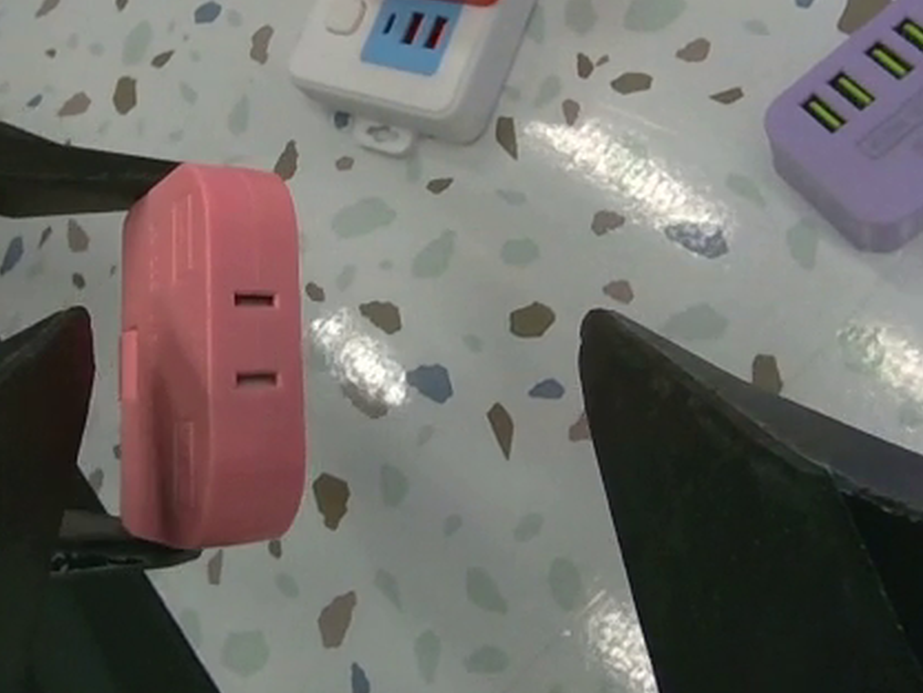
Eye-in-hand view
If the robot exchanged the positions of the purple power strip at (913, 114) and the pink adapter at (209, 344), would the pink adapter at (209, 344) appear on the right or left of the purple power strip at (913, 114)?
right

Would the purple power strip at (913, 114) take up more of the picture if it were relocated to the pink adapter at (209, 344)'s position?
yes

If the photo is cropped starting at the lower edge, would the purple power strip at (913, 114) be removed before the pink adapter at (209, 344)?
no

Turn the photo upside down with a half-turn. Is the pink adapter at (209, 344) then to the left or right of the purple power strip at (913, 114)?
right

